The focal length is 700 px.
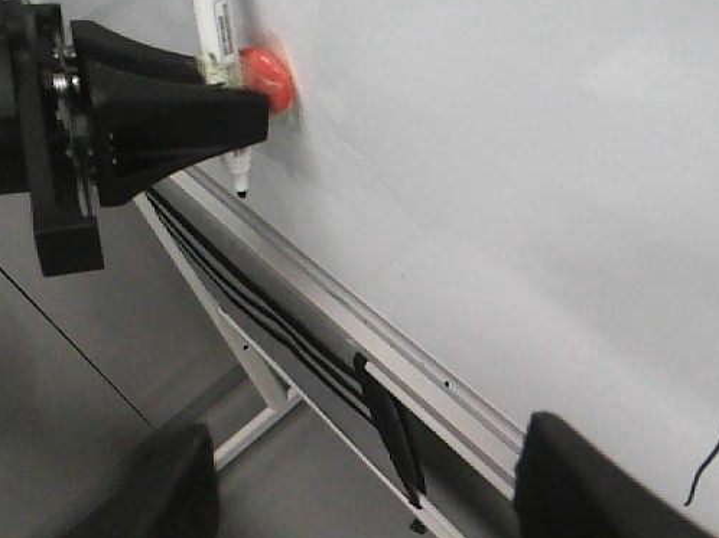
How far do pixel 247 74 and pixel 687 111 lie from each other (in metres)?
0.193

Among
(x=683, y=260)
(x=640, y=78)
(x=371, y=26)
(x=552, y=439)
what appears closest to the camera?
(x=552, y=439)

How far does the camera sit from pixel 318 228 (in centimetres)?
38.9

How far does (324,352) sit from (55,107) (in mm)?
366

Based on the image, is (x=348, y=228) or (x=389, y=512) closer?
(x=348, y=228)

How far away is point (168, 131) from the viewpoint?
274 millimetres

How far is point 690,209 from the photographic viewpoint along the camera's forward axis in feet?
0.541

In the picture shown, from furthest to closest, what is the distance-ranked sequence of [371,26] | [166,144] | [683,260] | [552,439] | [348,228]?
[348,228], [166,144], [371,26], [683,260], [552,439]

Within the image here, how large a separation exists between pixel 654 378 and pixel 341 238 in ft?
0.612

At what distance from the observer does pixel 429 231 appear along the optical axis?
27.9cm

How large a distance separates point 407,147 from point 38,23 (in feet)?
0.479

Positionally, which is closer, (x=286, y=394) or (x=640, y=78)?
(x=640, y=78)

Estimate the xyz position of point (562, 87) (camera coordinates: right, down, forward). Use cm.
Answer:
(4.9, -4.4, 17.3)

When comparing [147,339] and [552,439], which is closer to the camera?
[552,439]

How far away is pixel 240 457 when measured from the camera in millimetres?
1328

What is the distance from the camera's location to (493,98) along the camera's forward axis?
197 millimetres

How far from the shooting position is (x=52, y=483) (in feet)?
3.979

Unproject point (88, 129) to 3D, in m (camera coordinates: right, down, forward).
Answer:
(-0.095, -0.049, 0.253)

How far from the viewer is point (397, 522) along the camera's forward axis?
3.868ft

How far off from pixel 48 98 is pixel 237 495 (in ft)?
3.752

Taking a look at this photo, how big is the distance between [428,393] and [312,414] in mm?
946

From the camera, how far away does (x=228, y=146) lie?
0.971 feet

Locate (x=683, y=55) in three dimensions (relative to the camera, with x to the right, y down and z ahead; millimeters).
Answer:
(64, -42, 141)
